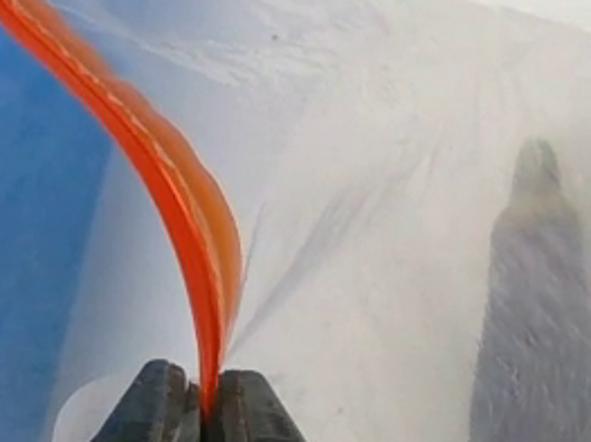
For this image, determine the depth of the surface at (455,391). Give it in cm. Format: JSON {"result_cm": 39.0}
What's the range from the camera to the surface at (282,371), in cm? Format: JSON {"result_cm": 42.1}
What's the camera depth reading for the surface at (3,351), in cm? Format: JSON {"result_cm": 45.7}
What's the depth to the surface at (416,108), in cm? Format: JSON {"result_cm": 43.0}
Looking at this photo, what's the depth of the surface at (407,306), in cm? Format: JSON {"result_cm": 40.6}
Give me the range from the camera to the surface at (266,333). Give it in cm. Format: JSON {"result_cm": 42.5}
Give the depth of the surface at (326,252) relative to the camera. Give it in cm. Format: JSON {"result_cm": 42.5}
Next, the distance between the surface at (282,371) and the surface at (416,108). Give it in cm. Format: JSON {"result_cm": 12.8}
